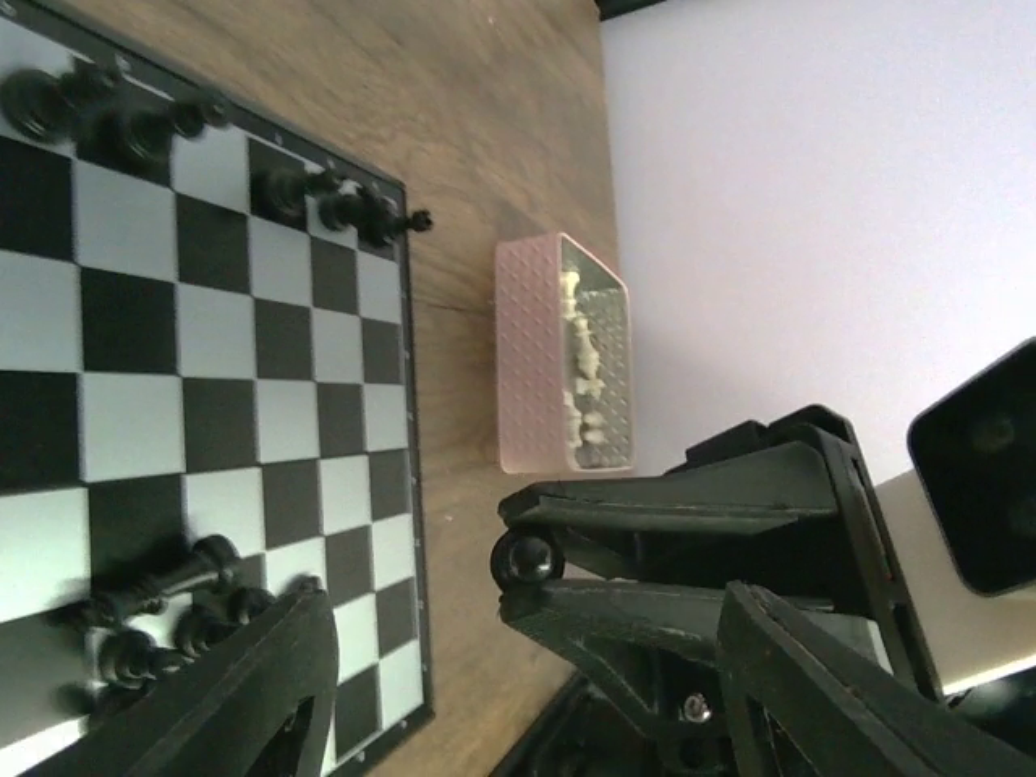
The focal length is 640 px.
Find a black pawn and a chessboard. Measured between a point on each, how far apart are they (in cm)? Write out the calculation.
Black pawn: pixel (41, 104), depth ≈ 16.7 cm
Chessboard: pixel (206, 365), depth ≈ 22.0 cm
Gap in the image plane ≈ 6.9 cm
Depth gap = 22.0 − 16.7 = 5.3 cm
Straight-line distance = √(gap in the image plane² + depth gap²) = √(6.9² + 5.3²) = 8.7 cm
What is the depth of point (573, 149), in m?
0.65
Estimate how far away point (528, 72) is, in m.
0.55
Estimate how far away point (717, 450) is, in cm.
19.6
